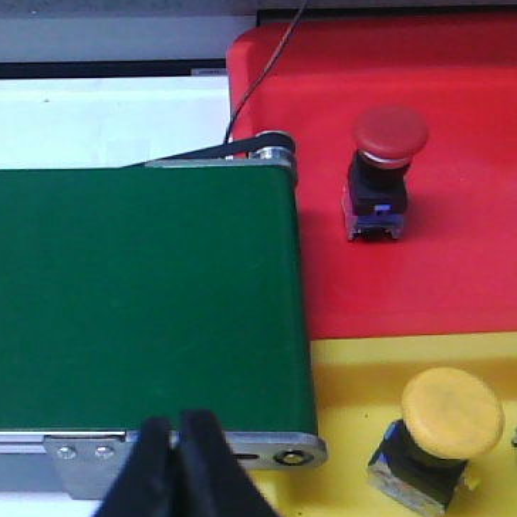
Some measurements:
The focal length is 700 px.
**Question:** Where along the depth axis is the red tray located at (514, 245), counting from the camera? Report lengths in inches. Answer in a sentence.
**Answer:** The red tray located at (514, 245) is at a depth of 15.9 inches.

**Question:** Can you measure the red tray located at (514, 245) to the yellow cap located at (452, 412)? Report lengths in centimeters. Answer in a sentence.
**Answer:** The red tray located at (514, 245) and the yellow cap located at (452, 412) sit about 17.8 centimeters from each other.

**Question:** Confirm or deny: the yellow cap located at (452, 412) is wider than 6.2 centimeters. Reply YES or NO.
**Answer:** NO

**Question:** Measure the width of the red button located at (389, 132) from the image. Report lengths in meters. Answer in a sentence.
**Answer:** To fit around the red button located at (389, 132), the fingers should spread 0.037 meters.

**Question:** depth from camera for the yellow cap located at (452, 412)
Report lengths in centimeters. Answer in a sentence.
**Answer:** The yellow cap located at (452, 412) lies at roughly 26.7 centimeters from the camera.

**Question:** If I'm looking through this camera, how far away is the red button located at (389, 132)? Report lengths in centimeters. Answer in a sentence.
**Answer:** Measured from the camera, the red button located at (389, 132) is 35.8 centimeters away.

